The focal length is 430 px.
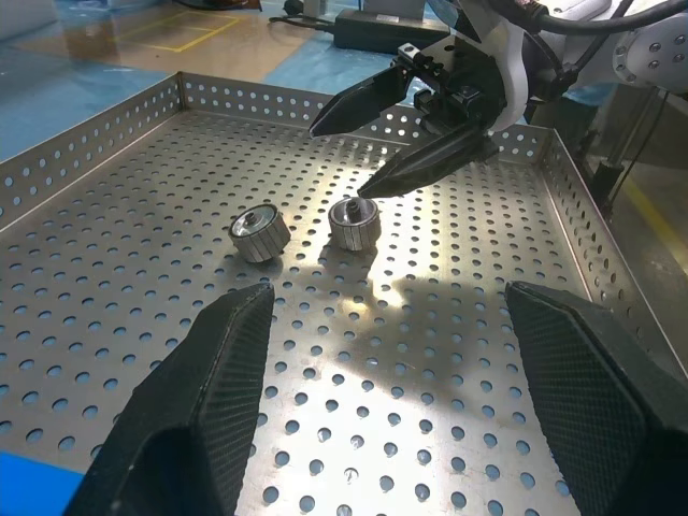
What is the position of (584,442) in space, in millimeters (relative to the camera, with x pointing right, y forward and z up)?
(41, 71, -31)

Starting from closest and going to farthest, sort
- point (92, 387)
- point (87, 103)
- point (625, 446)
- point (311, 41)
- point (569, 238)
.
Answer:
1. point (625, 446)
2. point (92, 387)
3. point (569, 238)
4. point (87, 103)
5. point (311, 41)

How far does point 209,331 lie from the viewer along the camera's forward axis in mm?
77

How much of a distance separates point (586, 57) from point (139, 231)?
0.31 metres

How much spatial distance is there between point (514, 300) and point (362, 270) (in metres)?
0.18

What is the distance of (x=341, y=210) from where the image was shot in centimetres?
29.6

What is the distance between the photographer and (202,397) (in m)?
0.06

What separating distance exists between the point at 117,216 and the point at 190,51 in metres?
0.48

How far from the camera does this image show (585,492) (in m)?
0.07

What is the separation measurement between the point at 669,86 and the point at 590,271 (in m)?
0.12

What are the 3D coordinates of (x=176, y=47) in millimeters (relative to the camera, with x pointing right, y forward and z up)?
(-267, 673, 346)

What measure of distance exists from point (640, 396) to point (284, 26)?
3.171 ft

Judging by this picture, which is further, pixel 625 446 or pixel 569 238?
pixel 569 238

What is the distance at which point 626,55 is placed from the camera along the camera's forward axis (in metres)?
0.26

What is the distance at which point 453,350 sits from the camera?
0.23 metres

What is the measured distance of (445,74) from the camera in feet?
0.80

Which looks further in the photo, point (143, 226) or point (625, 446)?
point (143, 226)

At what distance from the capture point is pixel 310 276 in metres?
0.27

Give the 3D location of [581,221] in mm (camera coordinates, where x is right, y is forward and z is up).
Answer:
(180, 315, 30)

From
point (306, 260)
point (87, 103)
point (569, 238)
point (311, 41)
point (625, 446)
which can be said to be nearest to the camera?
point (625, 446)

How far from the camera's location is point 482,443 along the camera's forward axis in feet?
0.62

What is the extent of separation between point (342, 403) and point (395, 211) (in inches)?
7.09

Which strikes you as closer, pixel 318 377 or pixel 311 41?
pixel 318 377
